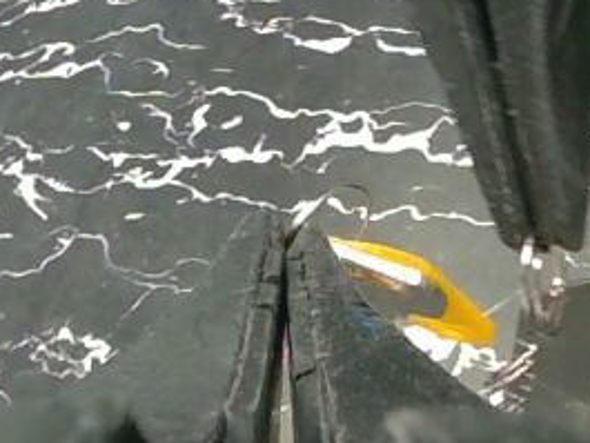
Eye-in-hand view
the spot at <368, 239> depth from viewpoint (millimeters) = 439
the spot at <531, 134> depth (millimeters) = 161
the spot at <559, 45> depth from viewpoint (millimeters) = 164
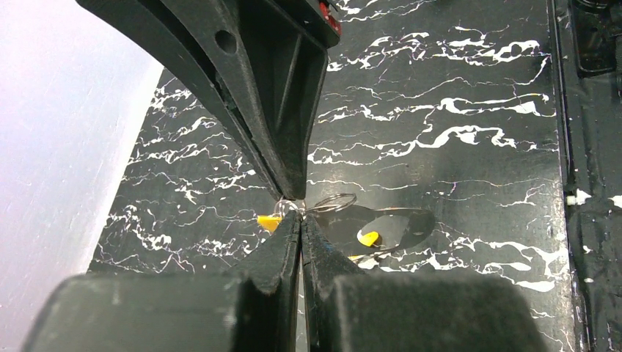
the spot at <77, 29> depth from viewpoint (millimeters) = 587
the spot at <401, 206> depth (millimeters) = 352
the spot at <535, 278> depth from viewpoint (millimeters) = 274
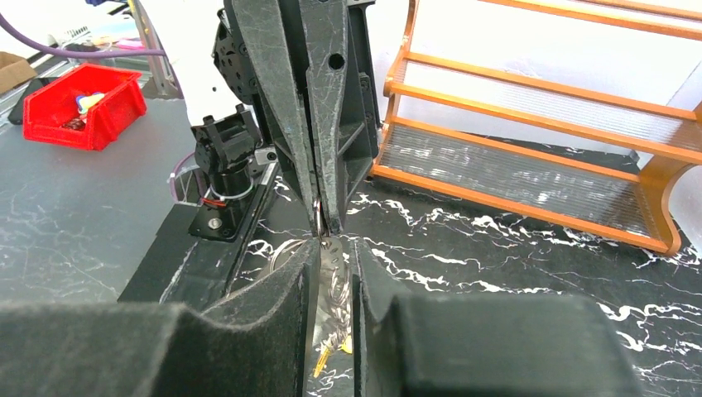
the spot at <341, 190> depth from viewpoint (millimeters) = 161
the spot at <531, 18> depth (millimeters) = 623
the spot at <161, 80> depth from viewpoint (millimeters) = 766
